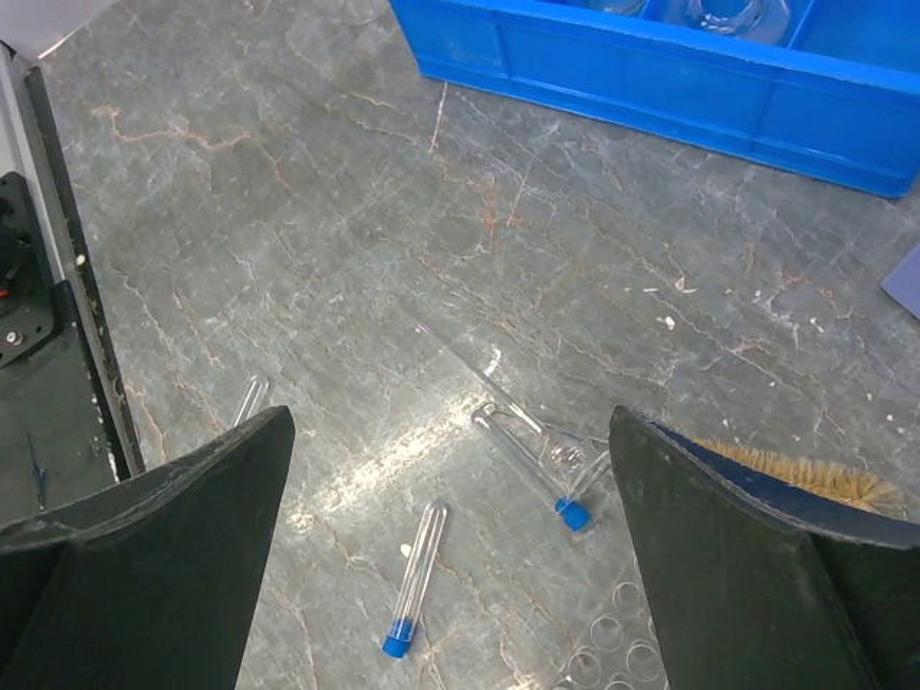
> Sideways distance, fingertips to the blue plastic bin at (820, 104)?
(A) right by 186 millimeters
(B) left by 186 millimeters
(A)
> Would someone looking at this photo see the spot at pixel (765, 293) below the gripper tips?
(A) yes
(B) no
(B)
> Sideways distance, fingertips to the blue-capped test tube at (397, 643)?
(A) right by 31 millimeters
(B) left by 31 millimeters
(B)
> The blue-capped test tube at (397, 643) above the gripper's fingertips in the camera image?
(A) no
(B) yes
(A)
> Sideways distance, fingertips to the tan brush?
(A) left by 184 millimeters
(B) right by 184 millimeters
(B)
